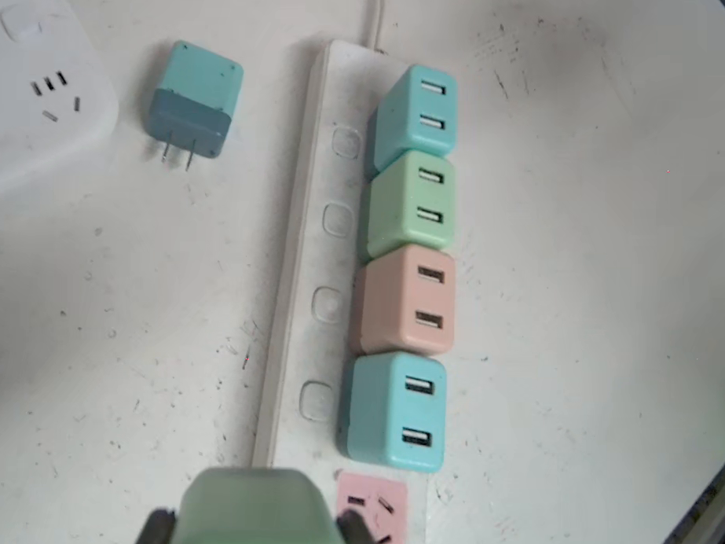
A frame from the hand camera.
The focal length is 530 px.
| the spot at pixel [208, 192] z-depth | 273 mm. |
| the spot at pixel [710, 520] z-depth | 366 mm. |
| the spot at pixel [550, 275] z-depth | 361 mm. |
| the spot at pixel [332, 279] z-depth | 261 mm. |
